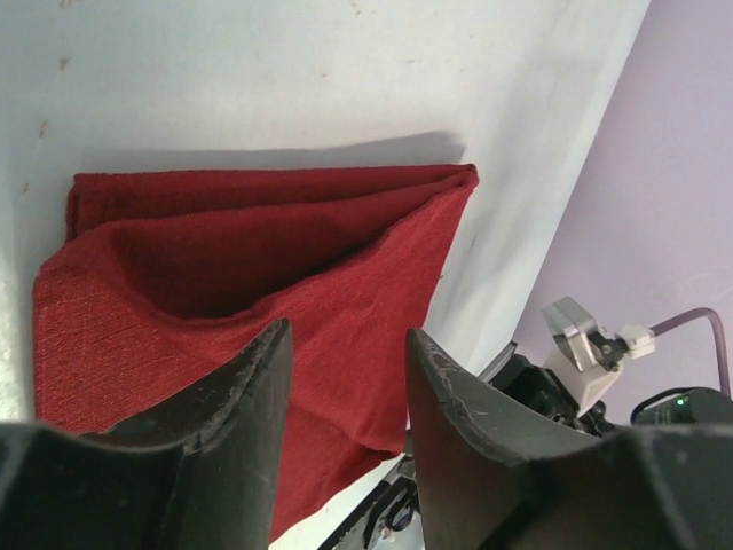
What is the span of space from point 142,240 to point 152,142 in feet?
0.088

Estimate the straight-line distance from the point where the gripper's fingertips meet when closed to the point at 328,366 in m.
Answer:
0.111

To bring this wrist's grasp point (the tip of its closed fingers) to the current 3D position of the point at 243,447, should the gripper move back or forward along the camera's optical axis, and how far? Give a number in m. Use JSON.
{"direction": "back", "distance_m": 0.072}

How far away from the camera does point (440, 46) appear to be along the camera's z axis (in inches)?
9.15

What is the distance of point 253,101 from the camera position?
0.511 feet

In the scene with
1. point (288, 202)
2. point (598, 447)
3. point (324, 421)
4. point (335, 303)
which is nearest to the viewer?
point (598, 447)

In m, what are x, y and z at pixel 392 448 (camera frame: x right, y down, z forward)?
(0.020, 0.138, 0.389)

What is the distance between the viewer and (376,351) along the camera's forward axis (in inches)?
11.82

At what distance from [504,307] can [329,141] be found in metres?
0.479

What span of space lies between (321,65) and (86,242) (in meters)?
0.100

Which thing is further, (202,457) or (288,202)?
(288,202)

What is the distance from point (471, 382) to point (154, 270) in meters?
0.097

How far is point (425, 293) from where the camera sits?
322 mm

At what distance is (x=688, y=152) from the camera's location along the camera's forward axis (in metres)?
0.598

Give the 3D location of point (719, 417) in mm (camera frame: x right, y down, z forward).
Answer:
(238, 96, 335)

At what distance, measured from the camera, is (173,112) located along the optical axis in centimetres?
13.4

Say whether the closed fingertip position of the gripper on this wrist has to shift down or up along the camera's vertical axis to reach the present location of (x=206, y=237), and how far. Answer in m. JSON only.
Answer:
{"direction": "up", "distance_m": 0.030}

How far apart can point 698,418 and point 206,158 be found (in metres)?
0.350

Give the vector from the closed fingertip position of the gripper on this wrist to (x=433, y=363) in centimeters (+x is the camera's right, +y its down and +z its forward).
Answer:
(2.0, 0.1, -4.2)

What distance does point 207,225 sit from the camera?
15.0cm

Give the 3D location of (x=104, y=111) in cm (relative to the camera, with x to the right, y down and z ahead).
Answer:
(-6.4, -4.0, 11.8)

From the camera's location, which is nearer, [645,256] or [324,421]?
[324,421]

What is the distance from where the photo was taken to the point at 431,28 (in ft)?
0.718

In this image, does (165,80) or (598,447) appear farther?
(165,80)

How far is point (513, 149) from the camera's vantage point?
38.2cm

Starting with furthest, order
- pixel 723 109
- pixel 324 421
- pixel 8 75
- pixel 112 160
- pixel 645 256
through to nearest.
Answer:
pixel 645 256
pixel 723 109
pixel 324 421
pixel 112 160
pixel 8 75

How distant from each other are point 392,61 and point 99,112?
12.7 cm
